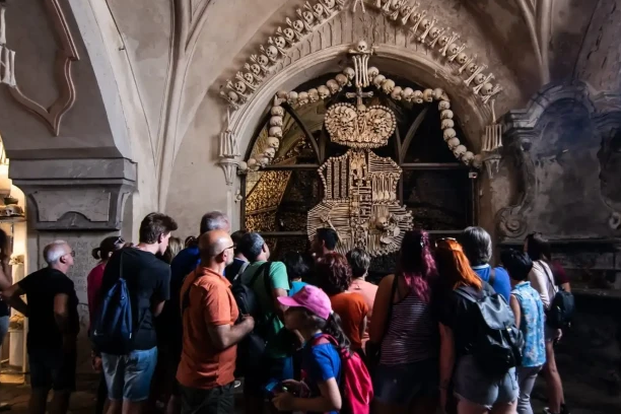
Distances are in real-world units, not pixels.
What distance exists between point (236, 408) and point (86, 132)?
111 inches

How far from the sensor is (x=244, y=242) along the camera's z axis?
9.32 feet

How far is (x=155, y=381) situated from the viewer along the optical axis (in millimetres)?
3089

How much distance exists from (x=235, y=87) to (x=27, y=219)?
243 cm

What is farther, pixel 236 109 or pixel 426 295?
pixel 236 109

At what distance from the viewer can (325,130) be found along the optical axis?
5.61 meters

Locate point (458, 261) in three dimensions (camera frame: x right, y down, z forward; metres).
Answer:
(0.64, 0.23, 1.95)

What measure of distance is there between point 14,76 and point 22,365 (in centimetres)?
288

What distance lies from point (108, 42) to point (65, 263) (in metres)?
2.21

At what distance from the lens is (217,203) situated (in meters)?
5.23

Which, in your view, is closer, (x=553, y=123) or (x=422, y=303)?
(x=422, y=303)

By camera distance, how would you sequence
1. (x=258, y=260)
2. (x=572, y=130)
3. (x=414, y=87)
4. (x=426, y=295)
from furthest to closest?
(x=414, y=87) > (x=572, y=130) > (x=258, y=260) > (x=426, y=295)

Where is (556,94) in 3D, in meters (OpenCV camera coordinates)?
(2.40, -1.08, 4.45)

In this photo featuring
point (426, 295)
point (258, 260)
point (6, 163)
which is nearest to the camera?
point (426, 295)

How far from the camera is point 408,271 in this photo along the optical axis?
2015 mm

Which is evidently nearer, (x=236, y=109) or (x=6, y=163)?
(x=236, y=109)

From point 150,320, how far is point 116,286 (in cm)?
25

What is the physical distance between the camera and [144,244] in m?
2.68

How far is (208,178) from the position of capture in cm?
529

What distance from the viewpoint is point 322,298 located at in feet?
5.89

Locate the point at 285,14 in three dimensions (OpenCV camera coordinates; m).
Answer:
(-0.25, -2.12, 5.45)

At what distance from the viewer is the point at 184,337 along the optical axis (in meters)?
2.25

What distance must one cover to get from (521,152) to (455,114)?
42.3 inches
